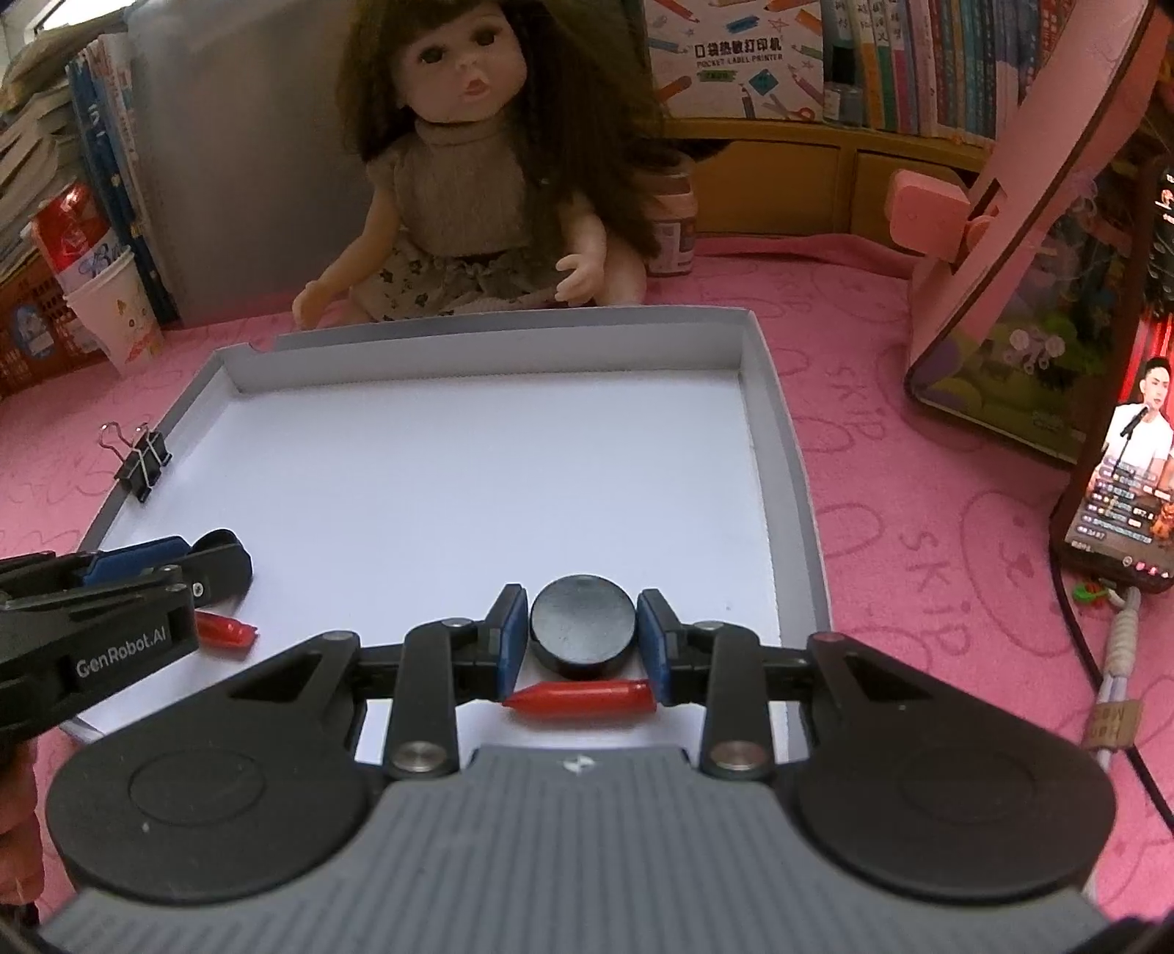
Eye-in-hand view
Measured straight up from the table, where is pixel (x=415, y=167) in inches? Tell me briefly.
Its height is 3.7 in.
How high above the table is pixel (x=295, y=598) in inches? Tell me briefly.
Its height is 0.0 in.
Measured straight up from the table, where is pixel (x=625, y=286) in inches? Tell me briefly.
It's 0.9 in up.
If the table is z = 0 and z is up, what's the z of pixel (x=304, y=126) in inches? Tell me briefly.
Its height is 5.1 in.
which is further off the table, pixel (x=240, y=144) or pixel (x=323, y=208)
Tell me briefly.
It's pixel (x=240, y=144).
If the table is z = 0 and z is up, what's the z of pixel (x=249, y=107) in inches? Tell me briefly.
It's 6.3 in up.
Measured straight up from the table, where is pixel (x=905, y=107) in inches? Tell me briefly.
Its height is 4.5 in.
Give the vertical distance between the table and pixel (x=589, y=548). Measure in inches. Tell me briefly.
Its height is 0.0 in.
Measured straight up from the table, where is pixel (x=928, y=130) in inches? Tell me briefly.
It's 3.9 in up.
